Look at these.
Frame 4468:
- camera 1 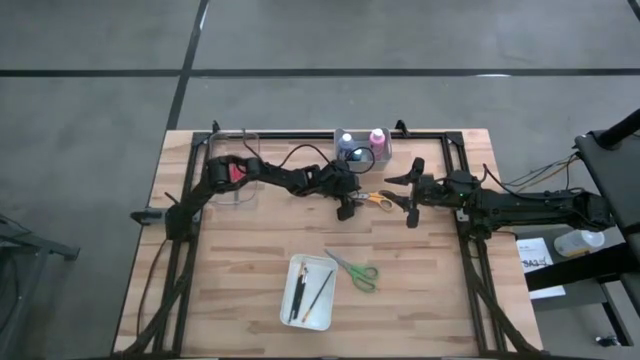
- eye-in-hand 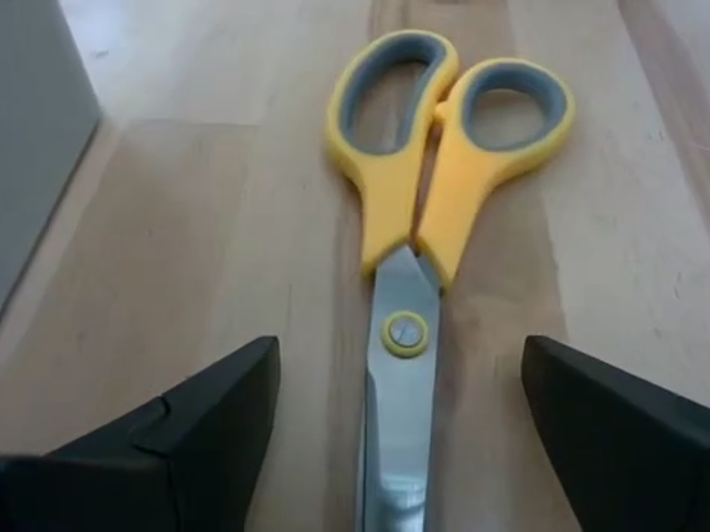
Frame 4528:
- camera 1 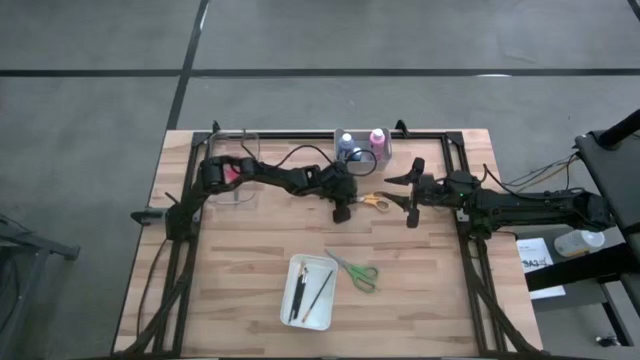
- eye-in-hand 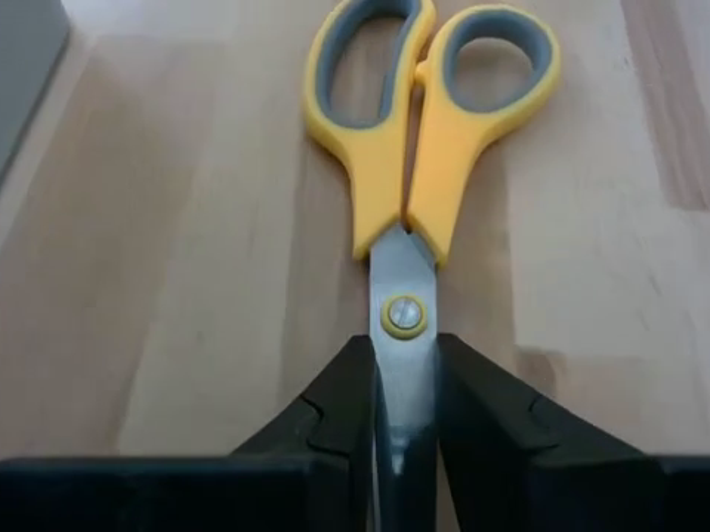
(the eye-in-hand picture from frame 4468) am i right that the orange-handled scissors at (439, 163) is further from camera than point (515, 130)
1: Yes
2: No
2
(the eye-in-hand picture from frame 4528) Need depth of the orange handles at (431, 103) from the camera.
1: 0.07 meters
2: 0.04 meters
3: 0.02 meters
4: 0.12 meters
4
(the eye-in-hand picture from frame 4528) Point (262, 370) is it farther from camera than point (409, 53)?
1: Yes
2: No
2
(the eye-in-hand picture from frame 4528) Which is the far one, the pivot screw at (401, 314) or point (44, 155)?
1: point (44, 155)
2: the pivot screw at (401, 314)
1
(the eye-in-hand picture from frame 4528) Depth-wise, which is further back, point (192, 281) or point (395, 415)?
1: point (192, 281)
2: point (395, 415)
1
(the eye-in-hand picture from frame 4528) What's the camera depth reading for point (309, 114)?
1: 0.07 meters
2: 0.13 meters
2
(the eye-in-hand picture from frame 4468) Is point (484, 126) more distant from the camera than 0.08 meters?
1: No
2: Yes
2
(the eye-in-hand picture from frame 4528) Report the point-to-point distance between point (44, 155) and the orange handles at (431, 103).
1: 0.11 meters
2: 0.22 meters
1
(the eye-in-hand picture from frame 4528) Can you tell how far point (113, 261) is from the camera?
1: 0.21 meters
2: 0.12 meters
2
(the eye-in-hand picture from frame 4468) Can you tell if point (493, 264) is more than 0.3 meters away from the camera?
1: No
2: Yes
1
